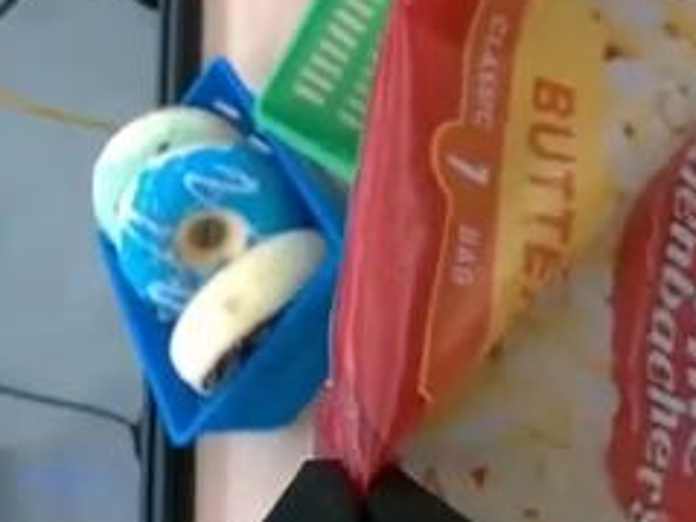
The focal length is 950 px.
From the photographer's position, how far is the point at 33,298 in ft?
7.990

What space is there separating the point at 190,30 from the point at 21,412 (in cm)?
193.6

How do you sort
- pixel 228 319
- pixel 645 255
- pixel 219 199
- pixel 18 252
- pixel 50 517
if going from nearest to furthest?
pixel 645 255 < pixel 228 319 < pixel 219 199 < pixel 50 517 < pixel 18 252

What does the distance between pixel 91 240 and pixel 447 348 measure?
2304mm

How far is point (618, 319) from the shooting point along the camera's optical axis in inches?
4.91

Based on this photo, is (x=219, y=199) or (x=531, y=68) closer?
(x=531, y=68)

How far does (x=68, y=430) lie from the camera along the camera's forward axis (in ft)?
6.922

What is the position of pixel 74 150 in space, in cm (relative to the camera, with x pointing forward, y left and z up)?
(253.6, 75.0, 30.0)

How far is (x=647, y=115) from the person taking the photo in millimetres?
132

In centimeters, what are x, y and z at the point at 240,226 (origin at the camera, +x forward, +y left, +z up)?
(42.2, 4.9, 1.5)

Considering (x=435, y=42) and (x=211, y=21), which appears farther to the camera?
(x=211, y=21)

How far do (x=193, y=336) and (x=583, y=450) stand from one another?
257mm

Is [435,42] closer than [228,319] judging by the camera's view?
Yes

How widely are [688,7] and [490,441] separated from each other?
0.070 meters

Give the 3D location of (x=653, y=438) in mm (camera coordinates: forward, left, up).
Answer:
(124, -39, -23)

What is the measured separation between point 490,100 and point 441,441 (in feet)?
0.137

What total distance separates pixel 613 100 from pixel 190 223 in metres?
0.304

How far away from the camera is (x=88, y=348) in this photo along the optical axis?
84.97 inches

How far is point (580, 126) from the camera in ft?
0.412

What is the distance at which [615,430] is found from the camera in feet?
0.399

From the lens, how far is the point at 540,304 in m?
0.119

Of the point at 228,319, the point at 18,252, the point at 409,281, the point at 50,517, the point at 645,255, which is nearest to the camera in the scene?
the point at 409,281

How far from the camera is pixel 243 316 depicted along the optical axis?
351mm
